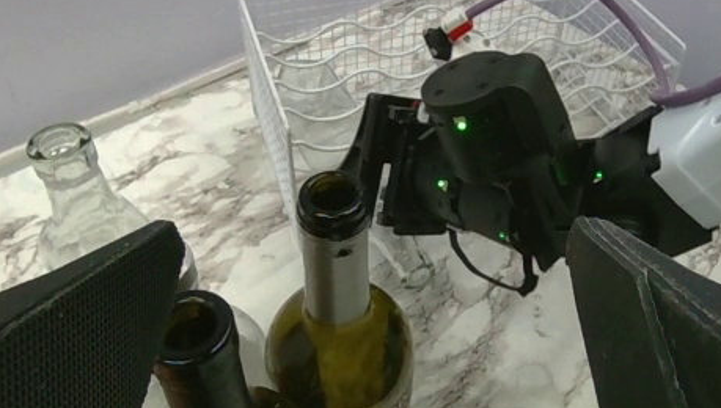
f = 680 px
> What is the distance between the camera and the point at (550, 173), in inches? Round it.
15 inches from the camera.
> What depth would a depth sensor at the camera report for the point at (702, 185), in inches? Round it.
About 13 inches from the camera.
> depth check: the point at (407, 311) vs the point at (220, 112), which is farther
The point at (220, 112).
